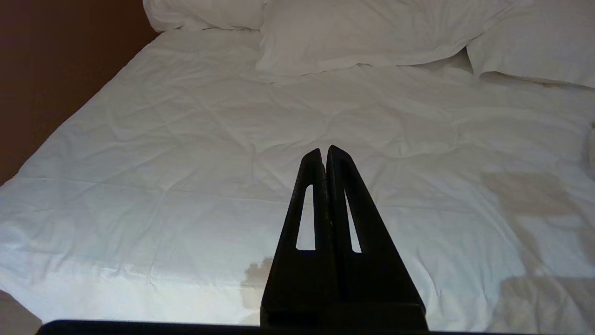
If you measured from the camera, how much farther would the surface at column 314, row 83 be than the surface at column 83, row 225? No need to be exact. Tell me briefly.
31 cm behind.
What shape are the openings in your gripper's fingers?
Narrow, tapering slots
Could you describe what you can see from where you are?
I'm looking across a bed covered in white bedding, with several white pillows at the far end. My black gripper is in front of me with its two fingers close together, and there is a dark brown area at the upper left. Some shadows fall across the bedding.
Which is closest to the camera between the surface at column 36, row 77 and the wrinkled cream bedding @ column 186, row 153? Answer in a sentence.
That would be the wrinkled cream bedding @ column 186, row 153.
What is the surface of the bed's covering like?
It is plain white with soft wrinkles and creases.
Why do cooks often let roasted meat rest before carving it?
Resting helps the meat hold on to its juices when it is cut.
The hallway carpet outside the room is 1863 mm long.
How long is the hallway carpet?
1863 mm
